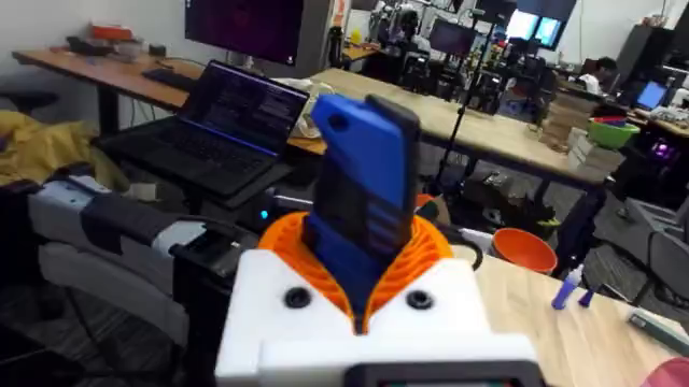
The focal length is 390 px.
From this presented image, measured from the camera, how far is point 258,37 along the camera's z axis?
1.714 metres

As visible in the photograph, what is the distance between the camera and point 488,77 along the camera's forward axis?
8.560 feet

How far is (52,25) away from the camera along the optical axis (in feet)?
5.427

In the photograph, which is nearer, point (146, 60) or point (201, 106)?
point (201, 106)

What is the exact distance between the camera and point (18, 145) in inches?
49.86

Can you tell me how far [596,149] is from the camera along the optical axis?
1.892 m

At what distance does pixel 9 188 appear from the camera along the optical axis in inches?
15.15

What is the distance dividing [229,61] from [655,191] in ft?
13.467

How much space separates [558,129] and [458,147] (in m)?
0.699

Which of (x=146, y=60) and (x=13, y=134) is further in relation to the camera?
(x=146, y=60)

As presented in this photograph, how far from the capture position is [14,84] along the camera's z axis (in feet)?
5.273

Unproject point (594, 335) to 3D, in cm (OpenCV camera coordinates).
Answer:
(45.3, 27.5, 72.5)

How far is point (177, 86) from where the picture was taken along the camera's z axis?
1642 millimetres

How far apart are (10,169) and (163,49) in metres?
1.000

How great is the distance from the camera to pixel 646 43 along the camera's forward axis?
469.0 cm

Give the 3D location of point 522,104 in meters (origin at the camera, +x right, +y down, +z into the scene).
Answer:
(1.891, -0.905, 4.298)

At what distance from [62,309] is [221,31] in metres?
1.278

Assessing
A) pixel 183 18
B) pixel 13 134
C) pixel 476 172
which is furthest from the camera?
pixel 476 172

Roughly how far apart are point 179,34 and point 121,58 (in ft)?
1.930

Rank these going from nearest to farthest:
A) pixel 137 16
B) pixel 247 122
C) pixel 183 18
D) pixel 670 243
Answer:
pixel 247 122
pixel 670 243
pixel 137 16
pixel 183 18

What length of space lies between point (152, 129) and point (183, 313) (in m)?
0.705

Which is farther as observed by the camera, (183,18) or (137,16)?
(183,18)

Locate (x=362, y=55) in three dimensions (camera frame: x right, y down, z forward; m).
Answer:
(0.113, -1.173, 3.485)
